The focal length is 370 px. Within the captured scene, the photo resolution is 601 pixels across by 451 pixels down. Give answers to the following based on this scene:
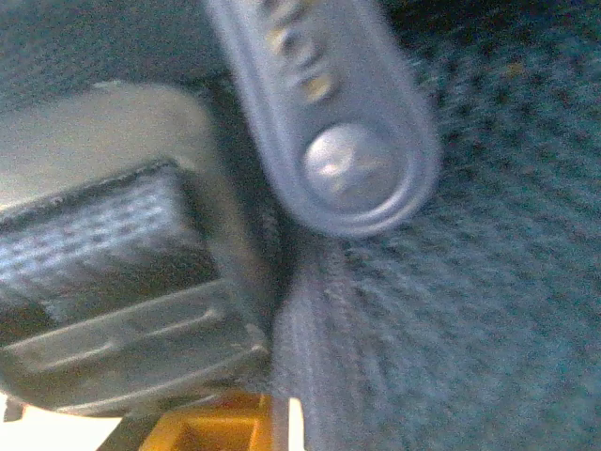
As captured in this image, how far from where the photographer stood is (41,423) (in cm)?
16.6

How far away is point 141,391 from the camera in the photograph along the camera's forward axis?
0.065m

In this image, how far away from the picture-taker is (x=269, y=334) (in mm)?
72
